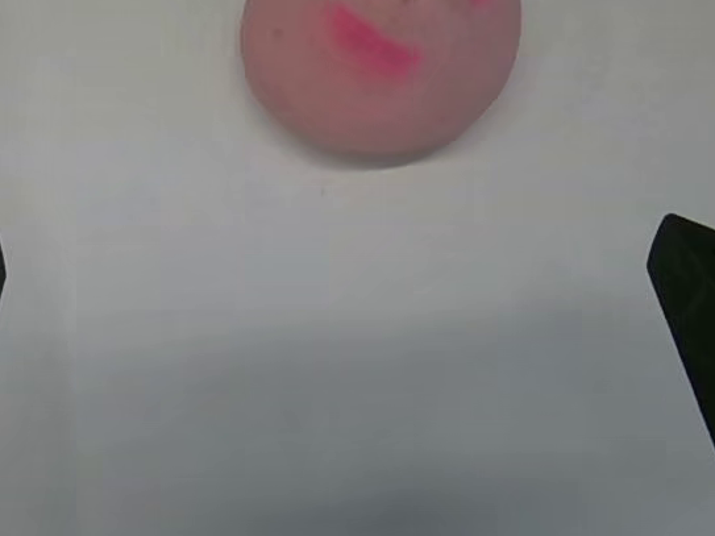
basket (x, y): Not in this picture.
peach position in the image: 379,23
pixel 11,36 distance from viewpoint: 22.6 centimeters.
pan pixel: Pan not visible.
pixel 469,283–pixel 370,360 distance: 3.4 centimeters.
